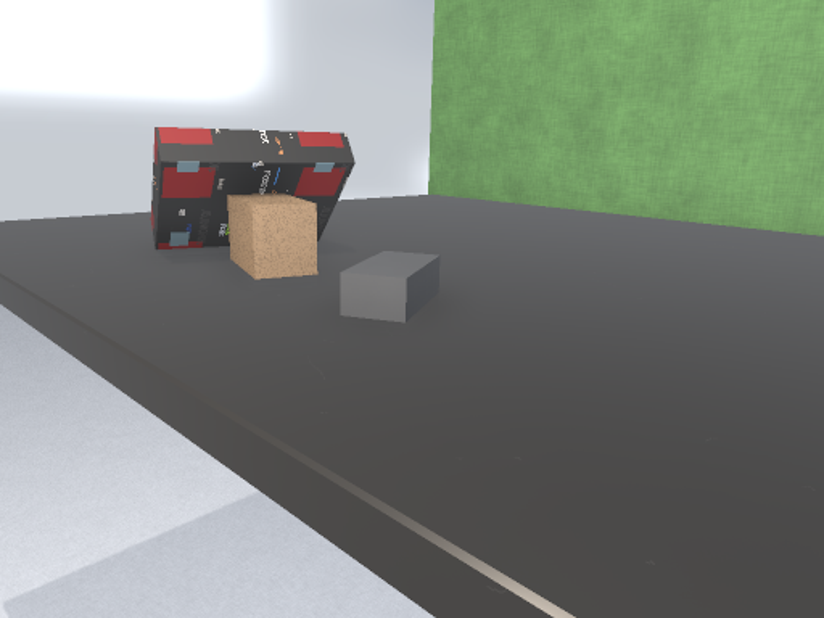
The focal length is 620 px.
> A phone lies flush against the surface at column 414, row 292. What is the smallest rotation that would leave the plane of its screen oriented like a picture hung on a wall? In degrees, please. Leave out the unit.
0
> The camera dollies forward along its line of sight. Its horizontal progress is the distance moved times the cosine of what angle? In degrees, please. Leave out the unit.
15
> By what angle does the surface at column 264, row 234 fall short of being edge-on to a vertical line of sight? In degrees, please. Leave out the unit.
0
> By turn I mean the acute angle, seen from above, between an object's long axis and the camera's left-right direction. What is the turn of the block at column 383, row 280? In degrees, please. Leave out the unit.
74
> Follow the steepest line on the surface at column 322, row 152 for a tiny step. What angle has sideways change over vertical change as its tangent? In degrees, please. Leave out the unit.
40
